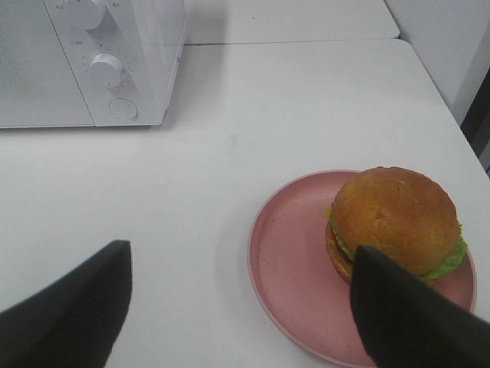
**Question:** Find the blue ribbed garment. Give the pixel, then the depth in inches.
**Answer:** I can't find the blue ribbed garment in this picture.

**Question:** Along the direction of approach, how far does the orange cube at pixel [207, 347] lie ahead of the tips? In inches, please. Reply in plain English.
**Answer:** I can't tell, because I don't see any orange cube.

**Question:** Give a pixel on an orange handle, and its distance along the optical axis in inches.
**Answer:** No orange handle in view, so I can't say.

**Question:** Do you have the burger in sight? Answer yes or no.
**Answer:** Yes

